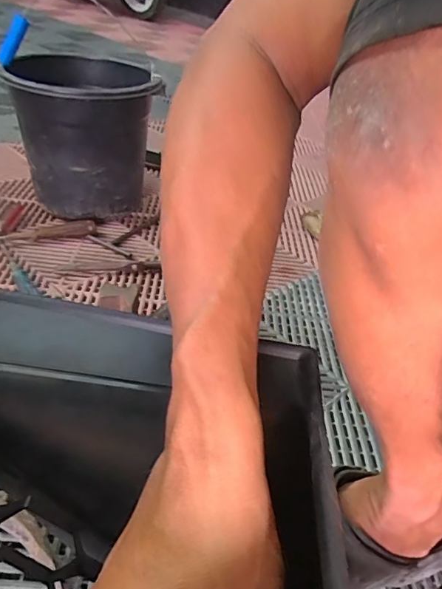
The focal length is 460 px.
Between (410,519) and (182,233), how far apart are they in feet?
0.933

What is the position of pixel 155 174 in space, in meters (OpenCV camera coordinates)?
(-0.157, -0.286, 1.130)

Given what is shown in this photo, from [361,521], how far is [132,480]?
0.691 ft

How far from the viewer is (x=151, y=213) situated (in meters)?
0.956

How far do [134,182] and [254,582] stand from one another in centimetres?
83.5

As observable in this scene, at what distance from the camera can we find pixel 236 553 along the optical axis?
16.2cm

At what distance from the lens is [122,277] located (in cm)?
75.3

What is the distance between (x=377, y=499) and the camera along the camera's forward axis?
36.2 centimetres

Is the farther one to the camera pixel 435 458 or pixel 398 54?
pixel 435 458

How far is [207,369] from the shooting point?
0.192 metres

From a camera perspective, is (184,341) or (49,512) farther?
(49,512)

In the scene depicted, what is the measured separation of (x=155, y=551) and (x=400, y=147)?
161 millimetres

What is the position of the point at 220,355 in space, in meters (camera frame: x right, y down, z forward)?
(0.000, 0.026, 0.196)

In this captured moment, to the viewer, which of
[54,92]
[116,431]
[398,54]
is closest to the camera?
[398,54]

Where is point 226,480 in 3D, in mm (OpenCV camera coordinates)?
(2, 71, 171)

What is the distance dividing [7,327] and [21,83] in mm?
617

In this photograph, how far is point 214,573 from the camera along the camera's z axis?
15.8cm

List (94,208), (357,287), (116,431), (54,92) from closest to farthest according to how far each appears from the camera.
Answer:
(357,287) < (116,431) < (54,92) < (94,208)

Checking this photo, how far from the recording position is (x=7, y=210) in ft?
2.985

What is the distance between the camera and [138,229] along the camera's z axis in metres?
0.885

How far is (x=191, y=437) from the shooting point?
0.181 metres

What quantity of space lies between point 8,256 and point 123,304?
0.277 meters

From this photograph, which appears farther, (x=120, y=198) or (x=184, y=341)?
(x=120, y=198)
